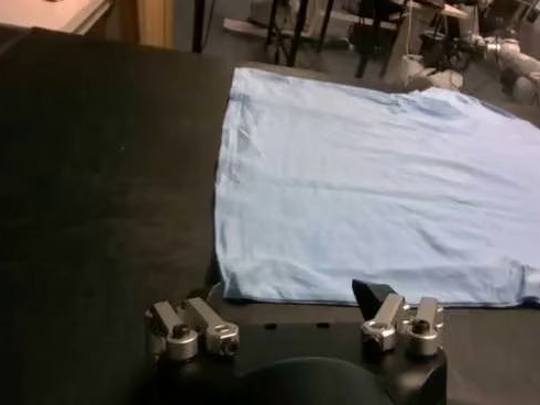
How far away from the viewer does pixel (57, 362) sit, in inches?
approx. 8.0 inches
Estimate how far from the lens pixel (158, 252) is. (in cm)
approx. 27.7 centimeters
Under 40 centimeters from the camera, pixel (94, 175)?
yes
